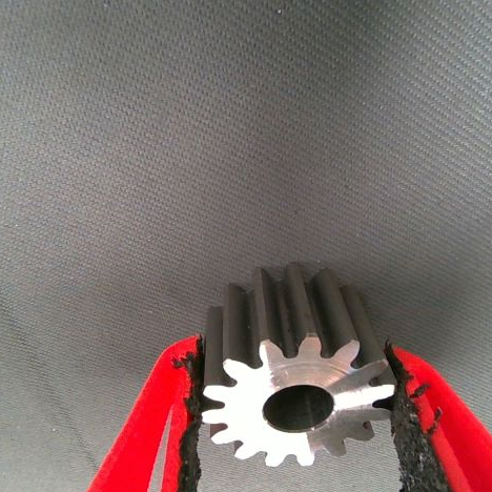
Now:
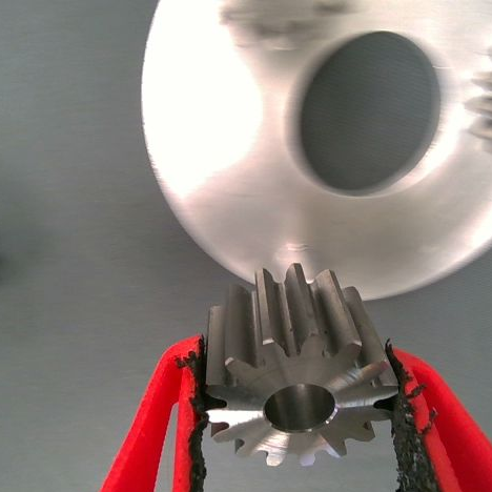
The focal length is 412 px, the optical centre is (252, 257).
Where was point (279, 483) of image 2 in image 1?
out of view
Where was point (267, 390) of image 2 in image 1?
on the gripper
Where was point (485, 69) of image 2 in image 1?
out of view
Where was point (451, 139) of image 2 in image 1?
out of view
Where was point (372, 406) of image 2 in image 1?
on the gripper
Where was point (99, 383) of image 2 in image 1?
[446, 209]
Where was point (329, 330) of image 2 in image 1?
on the gripper
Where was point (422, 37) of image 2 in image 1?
out of view
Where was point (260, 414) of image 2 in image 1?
moved
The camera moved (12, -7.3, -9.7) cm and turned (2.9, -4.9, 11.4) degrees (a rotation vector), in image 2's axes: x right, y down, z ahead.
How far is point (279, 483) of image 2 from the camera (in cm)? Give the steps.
In image 1: out of view, so can't triangulate
Depth by eye ≈ 23.5 cm
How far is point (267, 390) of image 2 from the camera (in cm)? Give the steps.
In image 1: it moves with the camera, so can't triangulate
Depth by eye ≈ 8.2 cm
